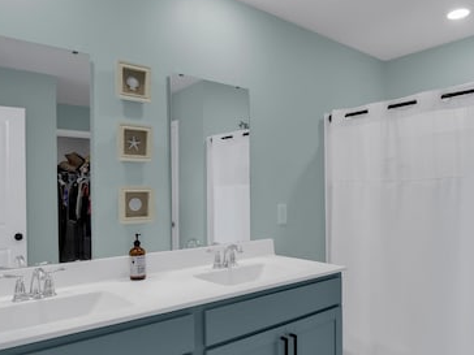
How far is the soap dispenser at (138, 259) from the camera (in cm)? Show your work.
Edge pixels: (137, 233), (137, 280)
Real size ≈ 22.0 cm
Size in the image = 280 − 233 = 47 px
Focal length ≈ 400 px
Depth = focal length × real size / size in the image = 400 × 22.0 / 47 = 187.2 cm
